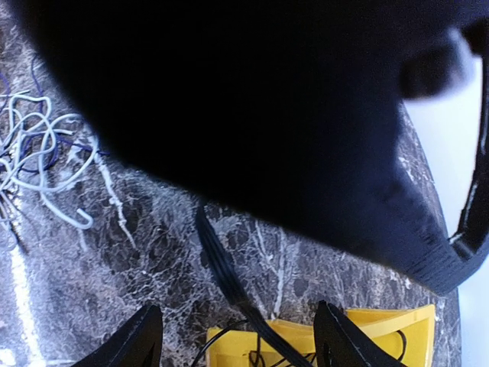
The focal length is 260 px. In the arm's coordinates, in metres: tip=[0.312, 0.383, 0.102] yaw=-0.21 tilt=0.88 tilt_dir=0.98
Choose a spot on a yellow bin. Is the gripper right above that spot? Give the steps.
Yellow bin: at (231, 349)
Where the gripper would land: (186, 297)
Error right in the image ≈ 0.017 m
Error up in the image ≈ -0.029 m
Image right, in the arm's axes = (cos(yaw), sin(yaw)) = (cos(-0.21), sin(-0.21)) = (0.978, -0.208)
Image up, in the arm's axes = (-sin(yaw), cos(yaw)) = (0.208, 0.978)
Move = error right · image right + error up · image up = 0.017 · (0.978, -0.208) + (-0.029) · (0.208, 0.978) = (0.011, -0.032) m
Goal = tip + move = (0.312, 0.383) + (0.011, -0.032) = (0.323, 0.351) m
Length of the move = √(0.011² + (-0.032)²) = 0.034 m
Lined up (within 0.02 m)? 0.034 ≥ 0.02, so no
